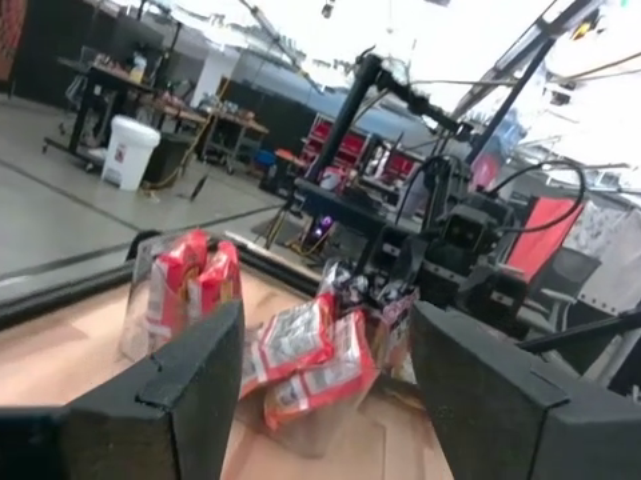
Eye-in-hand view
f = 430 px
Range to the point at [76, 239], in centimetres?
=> 257.5 centimetres.
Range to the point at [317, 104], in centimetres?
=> 567.3 centimetres.
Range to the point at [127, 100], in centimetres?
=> 477.0 centimetres.
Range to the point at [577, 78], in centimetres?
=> 445.5 centimetres.
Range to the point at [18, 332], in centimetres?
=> 36.4 centimetres.
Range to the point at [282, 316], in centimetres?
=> 48.1 centimetres.
